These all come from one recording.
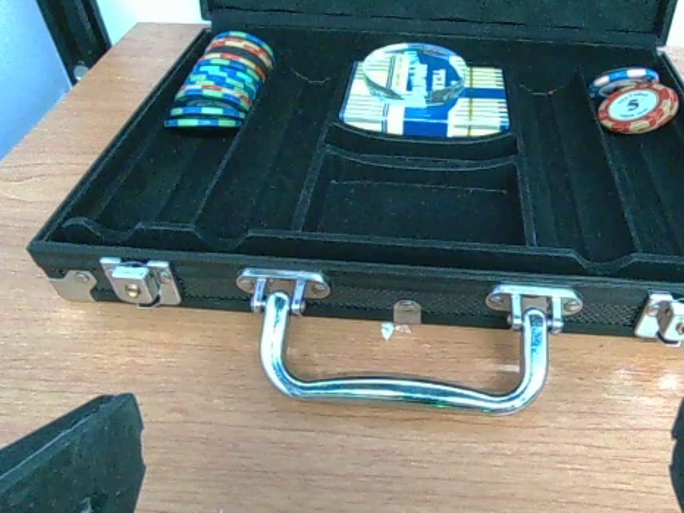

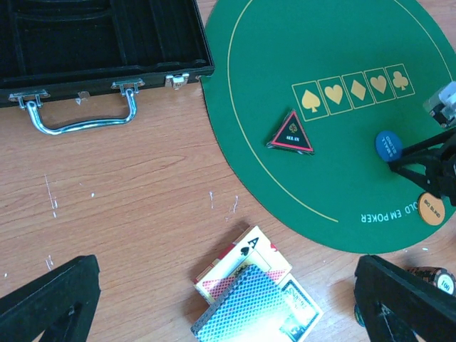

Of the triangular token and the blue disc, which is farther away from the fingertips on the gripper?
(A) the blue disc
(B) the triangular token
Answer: (A)
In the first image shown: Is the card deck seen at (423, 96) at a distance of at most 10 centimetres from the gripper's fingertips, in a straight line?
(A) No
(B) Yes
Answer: (A)
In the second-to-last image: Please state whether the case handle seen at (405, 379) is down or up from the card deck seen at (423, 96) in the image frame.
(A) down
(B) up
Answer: (A)
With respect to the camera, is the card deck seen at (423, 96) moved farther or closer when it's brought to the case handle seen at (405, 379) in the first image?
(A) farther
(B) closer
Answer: (B)
